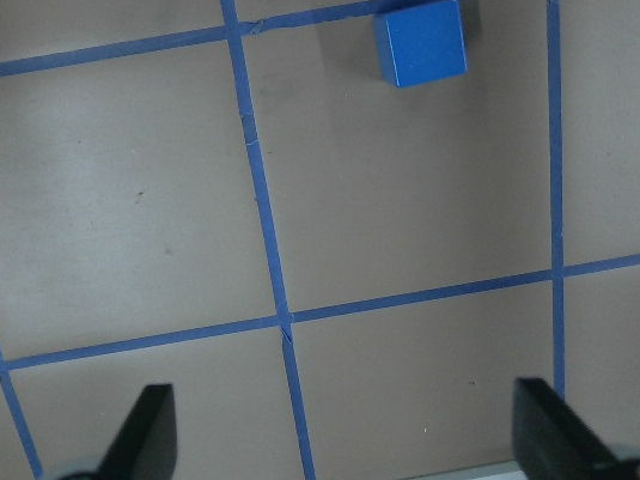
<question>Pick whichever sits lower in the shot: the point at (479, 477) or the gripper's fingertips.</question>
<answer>the point at (479, 477)</answer>
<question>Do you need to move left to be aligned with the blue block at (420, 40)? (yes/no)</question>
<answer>no</answer>
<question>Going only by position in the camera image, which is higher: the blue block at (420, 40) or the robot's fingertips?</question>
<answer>the blue block at (420, 40)</answer>
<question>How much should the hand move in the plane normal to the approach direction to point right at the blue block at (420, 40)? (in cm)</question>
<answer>6.8 centimetres right, 13.5 centimetres up</answer>
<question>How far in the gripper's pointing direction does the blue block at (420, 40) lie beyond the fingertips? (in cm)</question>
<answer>about 22.6 centimetres</answer>
